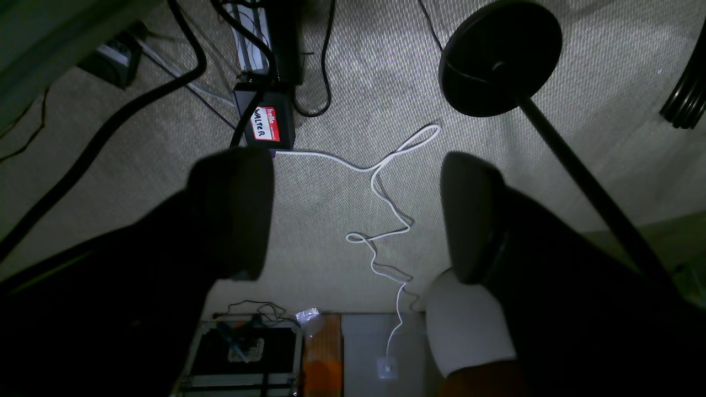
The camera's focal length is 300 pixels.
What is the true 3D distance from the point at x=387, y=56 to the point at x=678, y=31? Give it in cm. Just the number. 54.8
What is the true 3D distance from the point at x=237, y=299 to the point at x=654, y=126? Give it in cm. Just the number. 153.9
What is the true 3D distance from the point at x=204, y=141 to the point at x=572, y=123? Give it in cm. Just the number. 86.8
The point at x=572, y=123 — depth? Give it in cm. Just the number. 70.4
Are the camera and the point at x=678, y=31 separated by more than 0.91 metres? No.
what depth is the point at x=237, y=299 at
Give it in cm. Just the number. 136.4
